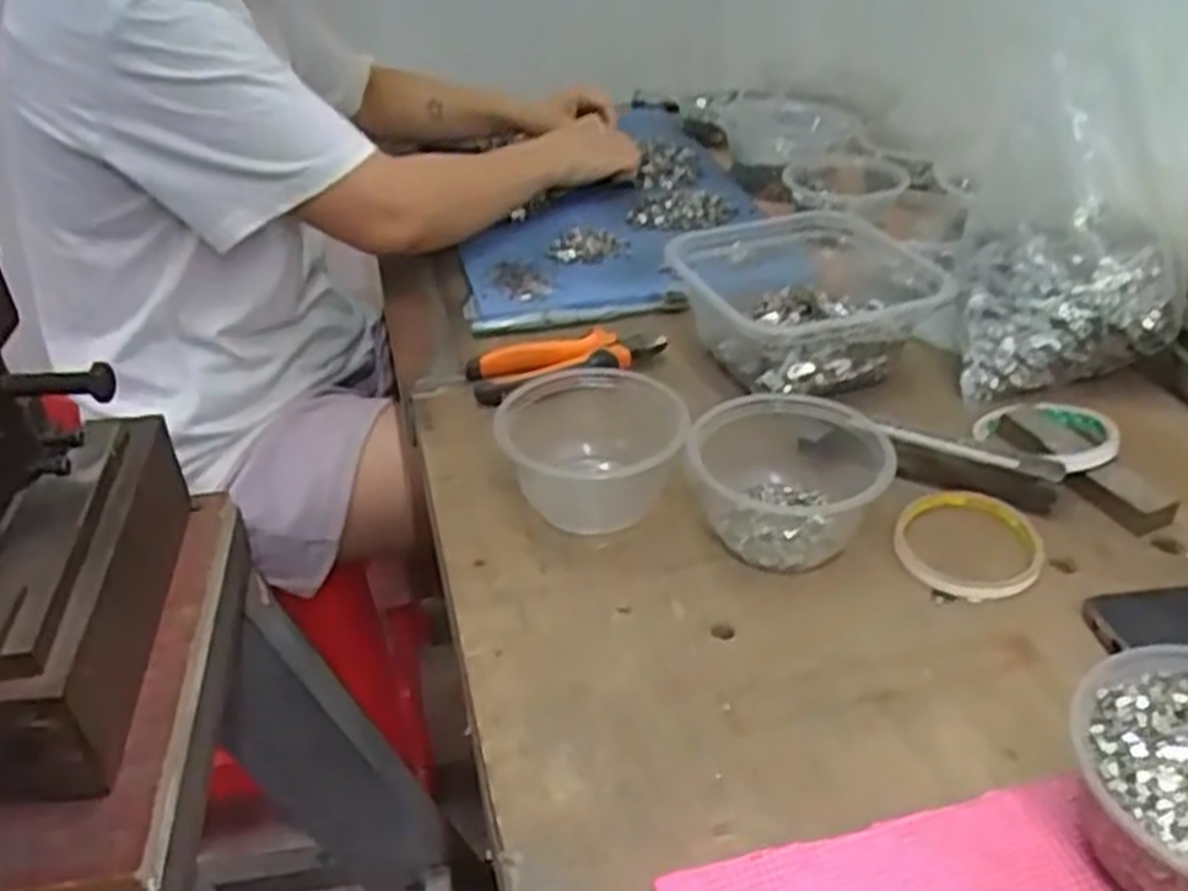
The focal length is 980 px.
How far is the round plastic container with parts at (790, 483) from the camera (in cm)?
59.7
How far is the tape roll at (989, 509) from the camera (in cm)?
58.0
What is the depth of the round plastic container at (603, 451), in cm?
62.9
